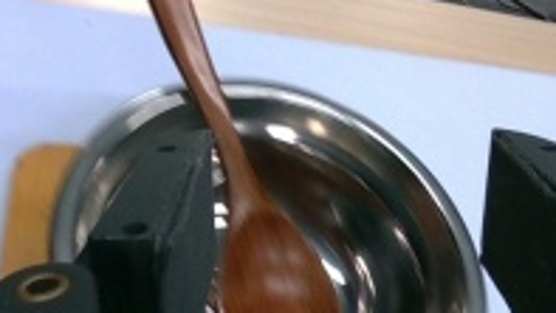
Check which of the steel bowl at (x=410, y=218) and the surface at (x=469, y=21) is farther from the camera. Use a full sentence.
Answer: Given the steel bowl at (x=410, y=218) and the surface at (x=469, y=21), the farther one from the lens is the surface at (x=469, y=21).
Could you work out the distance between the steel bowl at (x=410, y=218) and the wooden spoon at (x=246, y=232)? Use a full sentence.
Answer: The Euclidean distance from the steel bowl at (x=410, y=218) to the wooden spoon at (x=246, y=232) measures 6.2 cm.
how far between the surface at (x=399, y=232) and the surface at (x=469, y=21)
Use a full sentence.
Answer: The 3D distance between the surface at (x=399, y=232) and the surface at (x=469, y=21) comes to 28.2 cm.
